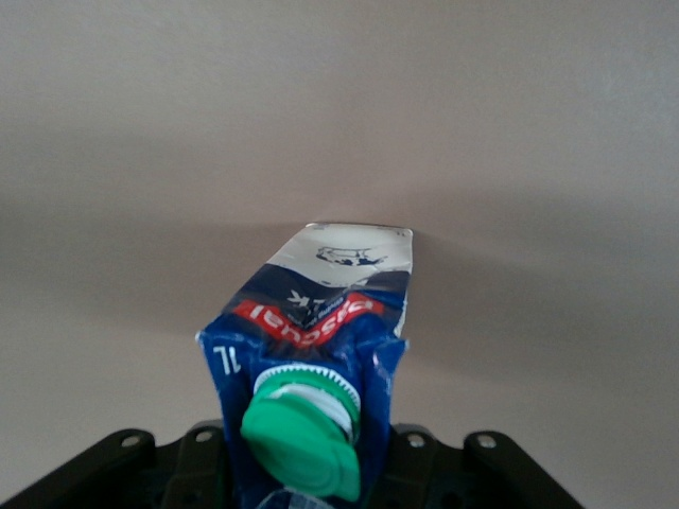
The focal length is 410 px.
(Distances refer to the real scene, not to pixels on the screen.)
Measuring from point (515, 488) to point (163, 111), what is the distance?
0.284m

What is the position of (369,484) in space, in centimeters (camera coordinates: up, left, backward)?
(-5.1, -0.6, -9.1)

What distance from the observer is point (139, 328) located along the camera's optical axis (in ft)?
1.085

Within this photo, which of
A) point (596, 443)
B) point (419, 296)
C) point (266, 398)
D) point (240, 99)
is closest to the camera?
point (266, 398)

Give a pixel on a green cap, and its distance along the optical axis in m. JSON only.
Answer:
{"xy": [302, 446], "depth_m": 0.112}

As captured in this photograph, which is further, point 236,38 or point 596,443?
point 596,443

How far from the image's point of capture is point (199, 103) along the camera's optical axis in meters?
0.270

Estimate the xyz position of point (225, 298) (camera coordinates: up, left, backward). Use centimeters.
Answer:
(-3.3, 9.0, -31.6)

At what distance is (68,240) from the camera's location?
31.0 cm

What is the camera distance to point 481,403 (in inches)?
12.92

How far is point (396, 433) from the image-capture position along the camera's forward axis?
11.8cm

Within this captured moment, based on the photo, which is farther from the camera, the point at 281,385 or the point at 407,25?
the point at 407,25

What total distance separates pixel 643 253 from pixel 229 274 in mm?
293

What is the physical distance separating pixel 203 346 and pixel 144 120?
0.207 meters

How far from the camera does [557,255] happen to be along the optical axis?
0.284m

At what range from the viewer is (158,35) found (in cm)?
25.8

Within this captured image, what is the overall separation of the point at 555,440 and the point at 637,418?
64 mm

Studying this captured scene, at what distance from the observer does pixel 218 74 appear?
0.263 metres
